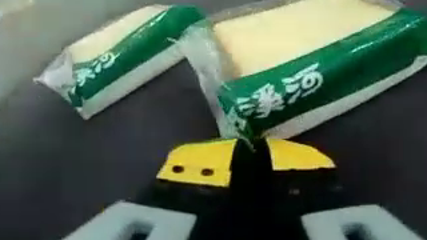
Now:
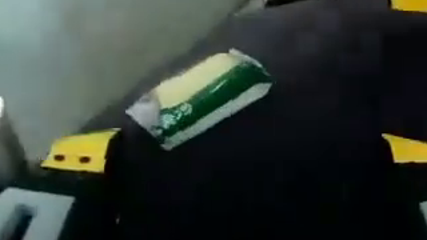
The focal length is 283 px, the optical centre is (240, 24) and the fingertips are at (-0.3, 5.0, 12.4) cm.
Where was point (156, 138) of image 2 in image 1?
[69, 100]
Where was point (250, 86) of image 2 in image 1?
[187, 28]
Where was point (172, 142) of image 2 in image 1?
[92, 106]
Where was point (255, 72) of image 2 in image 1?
[193, 12]
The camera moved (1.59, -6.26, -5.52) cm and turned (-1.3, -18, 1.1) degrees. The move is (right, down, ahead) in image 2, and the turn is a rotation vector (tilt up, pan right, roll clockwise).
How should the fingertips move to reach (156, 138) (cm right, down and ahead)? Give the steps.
Match in image 1: (69, 100)
Lens distortion: large, but it has little effect on this depth
Without the rotation = (69, 100) rotated by (1.3, 18, -1.1) degrees = (176, 87)
Parallax in y = 87 − 138 = -51 px
Pixels from centre = 87 − 24 = 63 px
Depth = (focal length × move down − pixels from centre × move ahead) / parallax = (283 × (-6.26) − 63 × (-5.52)) / (-51) = (-1771.58 − (-347.76)) / (-51) = -1423.82 / (-51) = 27.9 cm
Right of the camera ≈ -9.1 cm
Down from the camera ≈ 12.3 cm
Offset = (right, down, depth) − fingertips = (-9.1, 12.3, 27.9) − (-0.3, 5.0, 12.4) = (-8.8, 7.3, 15.5) cm
If I closed now, would that point be between the fingertips? no
